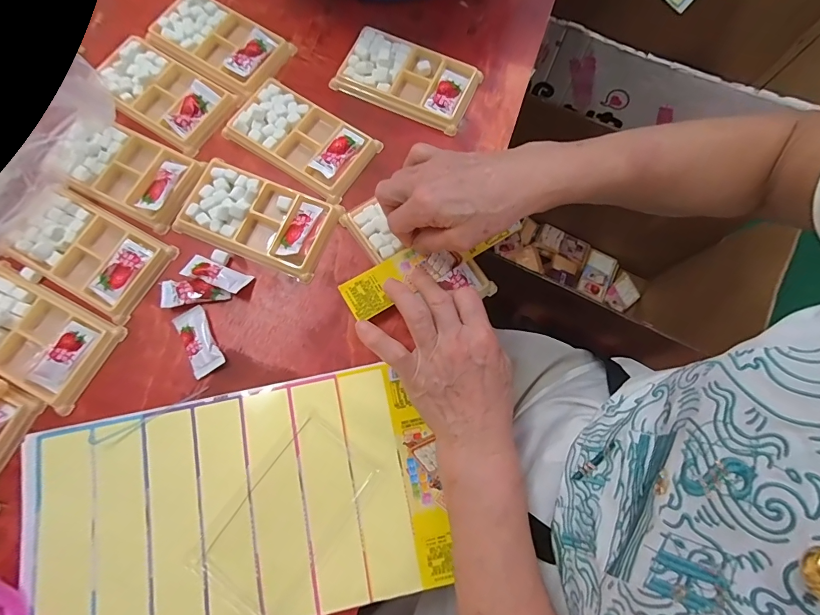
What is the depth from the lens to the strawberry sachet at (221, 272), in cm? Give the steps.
Edges: (187, 264), (247, 285)
Physical span parallel to the image plane: about 5.7 cm
Span in pixels = sqrt((247 - 187)^2 + (285 - 264)^2) = 64 px
Focal length: about 400 px
Depth = focal length * physical span / span in pixels = 400 * 5.7 / 64 = 35.6 cm
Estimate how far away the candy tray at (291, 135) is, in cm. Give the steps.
Edges: (244, 102), (360, 174)
Physical span parallel to the image plane: about 13.2 cm
Span in pixels = sqrt((360 - 244)^2 + (174 - 102)^2) = 137 px
Depth = focal length * physical span / span in pixels = 400 * 13.2 / 137 = 38.5 cm
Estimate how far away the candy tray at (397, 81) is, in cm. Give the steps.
Edges: (346, 55), (469, 104)
Physical span parallel to the image plane: about 13.4 cm
Span in pixels = sqrt((469 - 346)^2 + (104 - 55)^2) = 132 px
Depth = focal length * physical span / span in pixels = 400 * 13.4 / 132 = 40.6 cm
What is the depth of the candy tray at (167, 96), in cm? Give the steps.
Edges: (107, 58), (216, 129)
Physical span parallel to the image plane: about 13.0 cm
Span in pixels = sqrt((216 - 107)^2 + (129 - 58)^2) = 130 px
Depth = focal length * physical span / span in pixels = 400 * 13.0 / 130 = 40.0 cm
